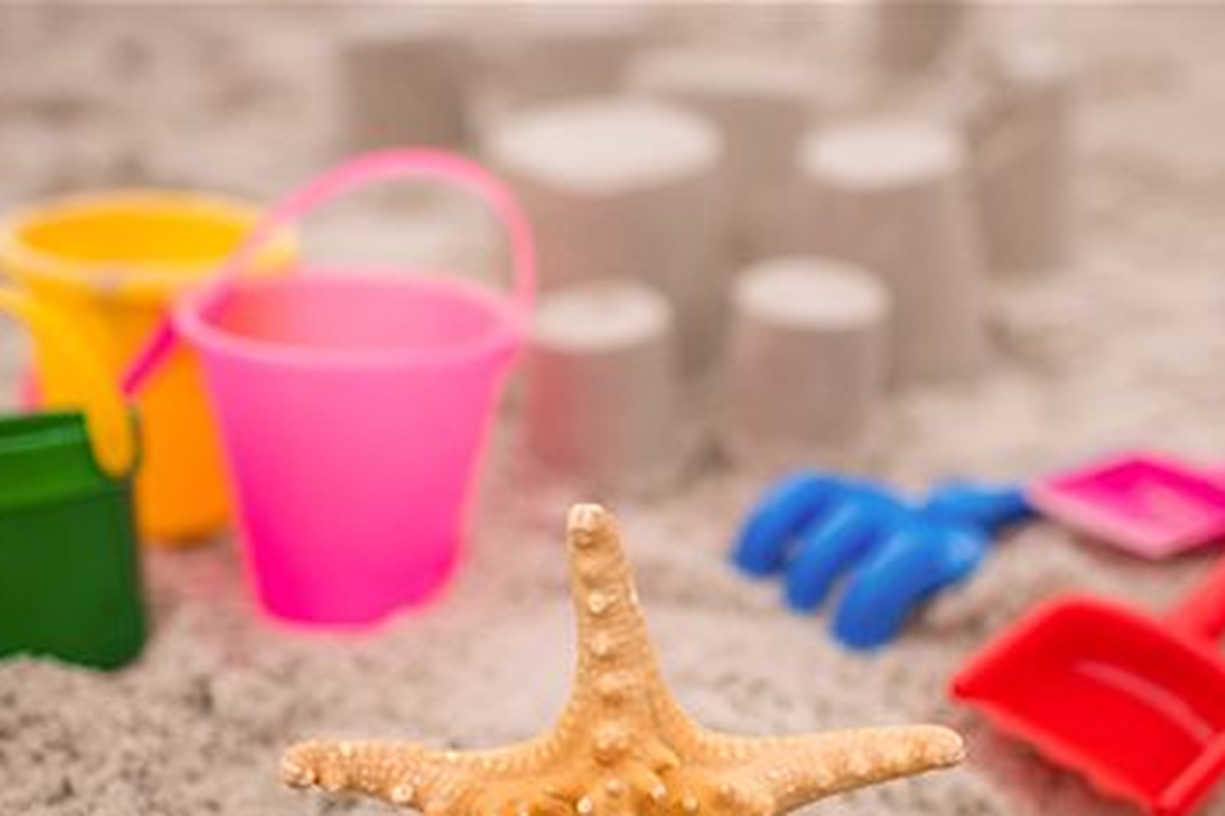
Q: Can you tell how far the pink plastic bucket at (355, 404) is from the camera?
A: approximately 88.2 cm
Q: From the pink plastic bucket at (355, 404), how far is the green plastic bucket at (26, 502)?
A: approximately 13.3 cm
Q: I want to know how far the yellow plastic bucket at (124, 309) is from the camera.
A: approximately 93.6 cm
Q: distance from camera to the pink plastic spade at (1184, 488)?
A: approximately 102.2 cm
